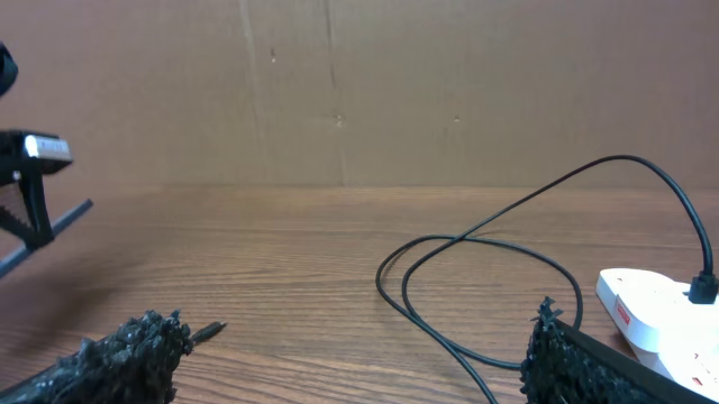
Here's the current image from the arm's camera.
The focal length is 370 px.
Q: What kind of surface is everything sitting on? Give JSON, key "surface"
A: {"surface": "wood-grain tabletop"}
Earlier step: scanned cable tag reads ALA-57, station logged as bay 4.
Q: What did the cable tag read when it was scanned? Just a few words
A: ALA-57
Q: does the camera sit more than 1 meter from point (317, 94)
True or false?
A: false
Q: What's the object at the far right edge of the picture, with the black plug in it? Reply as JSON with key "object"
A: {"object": "white power strip"}
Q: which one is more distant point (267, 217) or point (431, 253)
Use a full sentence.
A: Between point (431, 253) and point (267, 217), the one that lies farther from the camera is point (267, 217).
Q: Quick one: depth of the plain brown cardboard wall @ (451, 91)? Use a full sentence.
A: The plain brown cardboard wall @ (451, 91) has a depth from the camera of 0.561 meters.
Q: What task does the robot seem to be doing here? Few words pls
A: handling a cable and power strip
